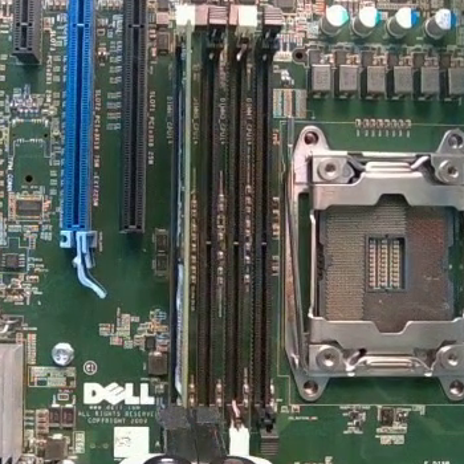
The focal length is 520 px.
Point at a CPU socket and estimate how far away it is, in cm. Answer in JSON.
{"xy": [386, 253], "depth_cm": 19.7}
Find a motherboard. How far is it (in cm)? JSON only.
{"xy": [121, 162], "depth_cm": 19.3}
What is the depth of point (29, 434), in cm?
19.4
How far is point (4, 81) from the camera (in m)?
0.20
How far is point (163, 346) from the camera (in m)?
0.20
